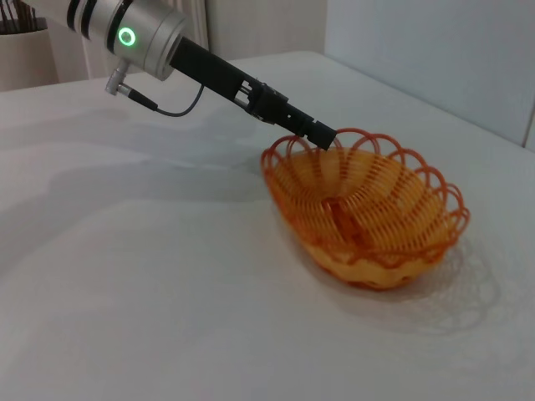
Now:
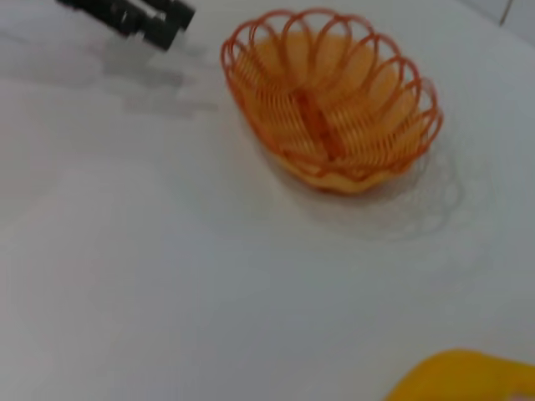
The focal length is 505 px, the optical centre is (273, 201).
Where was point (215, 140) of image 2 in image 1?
[250, 239]
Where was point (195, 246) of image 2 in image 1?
[225, 333]
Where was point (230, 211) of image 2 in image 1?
[261, 302]
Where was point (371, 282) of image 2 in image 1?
[407, 375]
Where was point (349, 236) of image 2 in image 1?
[383, 328]
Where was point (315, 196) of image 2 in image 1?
[347, 291]
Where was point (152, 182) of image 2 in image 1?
[188, 274]
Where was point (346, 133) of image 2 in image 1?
[377, 234]
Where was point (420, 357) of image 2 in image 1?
out of view
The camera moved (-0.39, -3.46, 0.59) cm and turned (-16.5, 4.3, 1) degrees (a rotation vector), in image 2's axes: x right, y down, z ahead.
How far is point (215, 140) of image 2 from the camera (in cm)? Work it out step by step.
Same point in image 1: (250, 239)
Lens distortion: small
With the camera's turn undone = (250, 239) rotated by (16.5, -4.3, -1) degrees = (210, 92)
Disparity in y = 92 - 140 = -48 px
Pixels from centre = 92 - 201 = -109 px
Depth = (focal length * move down - pixels from centre * move ahead) / disparity = (505 * (-3.46) - (-109) * 0.59) / (-48) = (-1747.3 - (-64.31)) / (-48) = -1682.99 / (-48) = 35.1 cm
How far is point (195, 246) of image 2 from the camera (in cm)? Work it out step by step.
Same point in image 1: (225, 333)
Lens distortion: small
With the camera's turn undone = (225, 333) rotated by (16.5, -4.3, -1) degrees = (189, 186)
Disparity in y = 186 - 246 = -60 px
Pixels from centre = 186 - 201 = -15 px
Depth = (focal length * move down - pixels from centre * move ahead) / disparity = (505 * (-3.46) - (-15) * 0.59) / (-60) = (-1747.3 - (-8.85)) / (-60) = -1738.45 / (-60) = 29.0 cm
